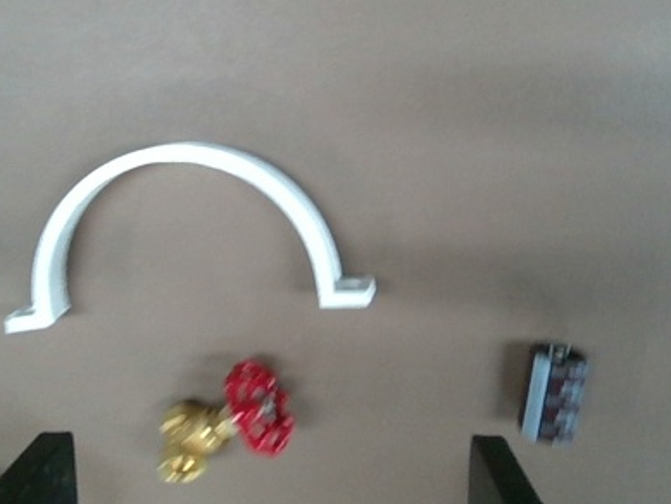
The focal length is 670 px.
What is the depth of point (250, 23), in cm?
34.4
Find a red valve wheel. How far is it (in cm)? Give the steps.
Position in the image: (257, 401)
Edge pixels: (237, 364), (282, 447)
Span in the image = sqrt((282 - 237)^2 + (447 - 364)^2) = 94 px
Real span ≈ 5.1 cm
Depth = focal length * real span / span in the image = 670 * 5.1 / 94 = 36.4 cm
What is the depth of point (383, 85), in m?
0.346
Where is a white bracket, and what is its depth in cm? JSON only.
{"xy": [340, 290], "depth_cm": 34.8}
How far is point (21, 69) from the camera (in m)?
0.356
